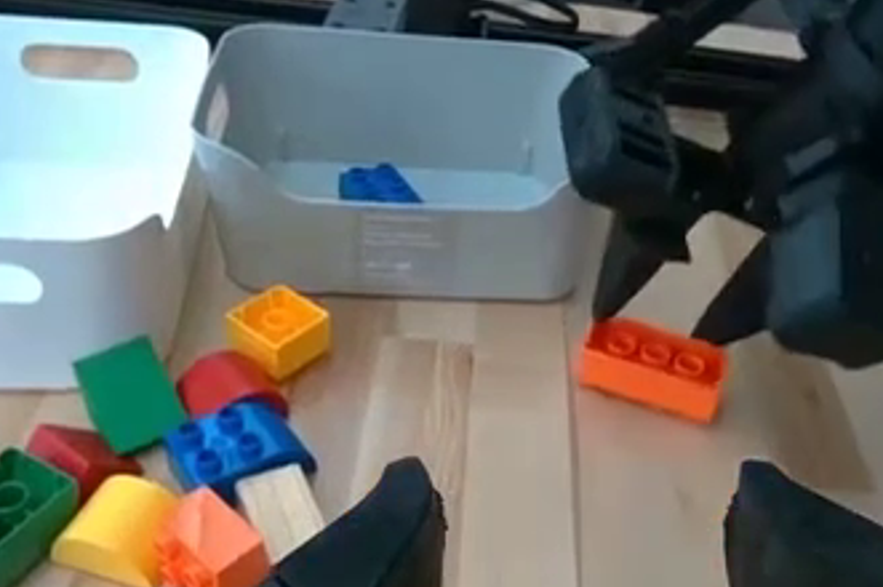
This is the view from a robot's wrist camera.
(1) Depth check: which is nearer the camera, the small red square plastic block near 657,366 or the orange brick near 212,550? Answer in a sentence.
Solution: Pretty sure it's the orange brick.
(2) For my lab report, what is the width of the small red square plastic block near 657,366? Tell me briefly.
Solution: About 3 cm, judging by the image.
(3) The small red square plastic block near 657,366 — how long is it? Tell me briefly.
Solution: Best guess, 6 cm.
